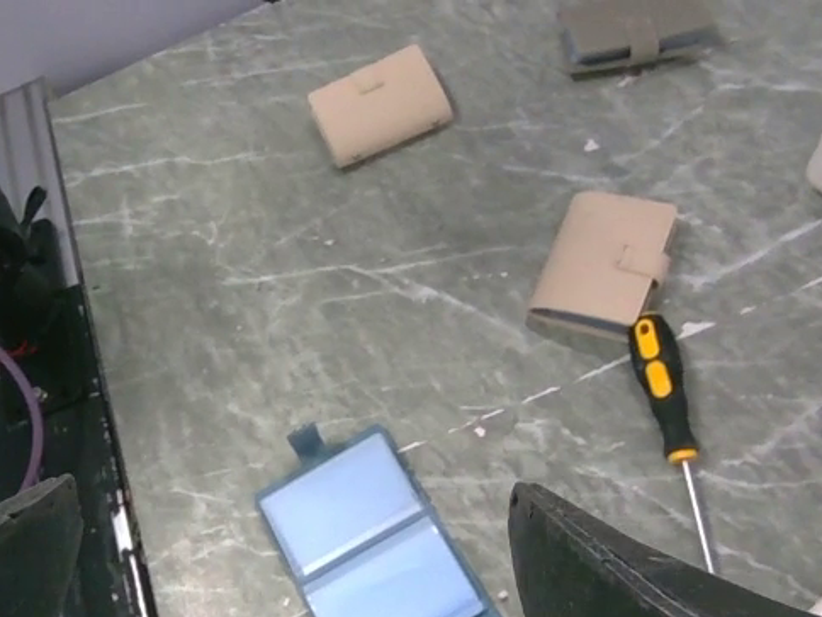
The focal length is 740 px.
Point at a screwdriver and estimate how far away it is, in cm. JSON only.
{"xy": [658, 366], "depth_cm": 47.4}
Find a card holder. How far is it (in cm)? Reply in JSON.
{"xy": [382, 106], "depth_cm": 62.3}
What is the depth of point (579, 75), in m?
0.617
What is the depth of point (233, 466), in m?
0.545
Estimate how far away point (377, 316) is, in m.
0.567
